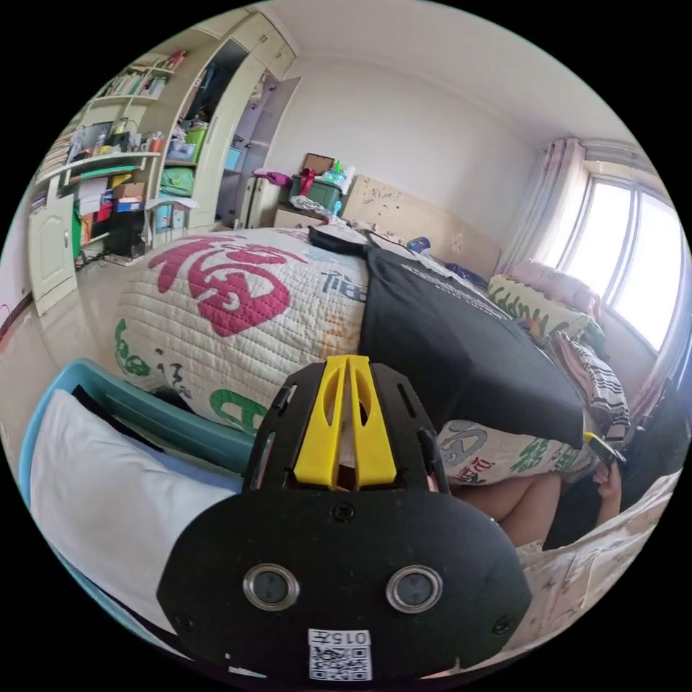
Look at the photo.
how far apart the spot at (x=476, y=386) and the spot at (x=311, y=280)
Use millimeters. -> 317 mm
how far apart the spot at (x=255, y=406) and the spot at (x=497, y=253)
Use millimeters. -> 3972 mm
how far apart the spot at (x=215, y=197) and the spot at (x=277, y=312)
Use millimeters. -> 3307 mm
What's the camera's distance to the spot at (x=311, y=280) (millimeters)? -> 329 mm
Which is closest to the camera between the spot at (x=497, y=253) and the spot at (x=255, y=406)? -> the spot at (x=255, y=406)
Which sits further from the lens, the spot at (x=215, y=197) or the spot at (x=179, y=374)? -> the spot at (x=215, y=197)
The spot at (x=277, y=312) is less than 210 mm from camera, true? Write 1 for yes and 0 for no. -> 0
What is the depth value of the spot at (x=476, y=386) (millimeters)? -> 271 mm
